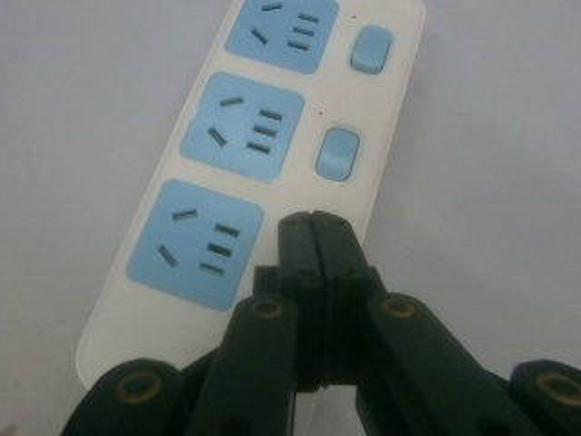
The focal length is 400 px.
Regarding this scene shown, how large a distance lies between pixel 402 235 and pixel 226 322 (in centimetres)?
7.7

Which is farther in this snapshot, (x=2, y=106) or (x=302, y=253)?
(x=2, y=106)

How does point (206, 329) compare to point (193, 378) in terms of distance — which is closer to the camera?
point (193, 378)

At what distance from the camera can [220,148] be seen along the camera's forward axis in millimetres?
130

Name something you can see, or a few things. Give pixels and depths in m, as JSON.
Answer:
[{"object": "power strip", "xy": [255, 137], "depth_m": 0.132}]

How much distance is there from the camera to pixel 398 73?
5.54 inches

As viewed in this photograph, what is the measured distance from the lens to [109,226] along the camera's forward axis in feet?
0.499

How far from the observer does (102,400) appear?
0.053m

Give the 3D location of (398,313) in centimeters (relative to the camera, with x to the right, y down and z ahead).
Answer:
(1.9, 1.7, 7.1)

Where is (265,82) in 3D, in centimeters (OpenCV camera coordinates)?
(-0.9, -4.7, 13.8)

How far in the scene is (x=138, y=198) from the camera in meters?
0.155

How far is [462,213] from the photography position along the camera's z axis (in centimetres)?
15.7

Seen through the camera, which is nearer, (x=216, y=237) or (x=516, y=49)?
(x=216, y=237)

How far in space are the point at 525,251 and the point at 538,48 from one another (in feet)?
0.310

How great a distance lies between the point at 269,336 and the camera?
6.4 cm

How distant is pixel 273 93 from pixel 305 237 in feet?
0.217

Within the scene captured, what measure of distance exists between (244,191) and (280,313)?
0.062m

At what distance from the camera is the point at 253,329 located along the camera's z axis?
2.59 inches
